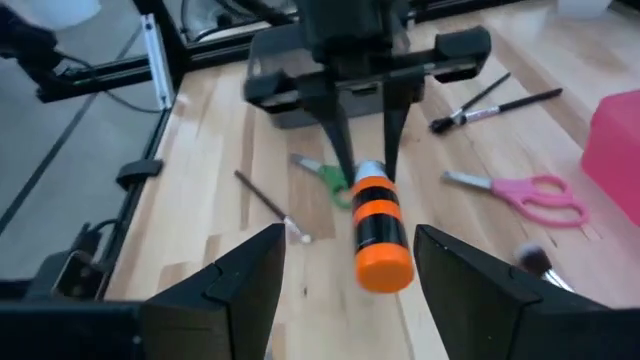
Operator: Is pixel (314, 305) in excess of 40 cm from the lens? Write 1 for yes and 0 for no.
Robot: 0
Operator: Relative to the camera, is pixel (405, 67) nearer than pixel (596, 171)? Write 1 for yes and 0 for no.
Robot: 1
Operator: From this vantage point, how far off is pixel (188, 83)?
Robot: 57.3 cm.
Operator: Which is at a greater distance from the camera, pixel (144, 203) or pixel (405, 20)?
Robot: Pixel (405, 20).
Operator: What depth does the camera see pixel (520, 229) at?
Robot: 28.6 cm.
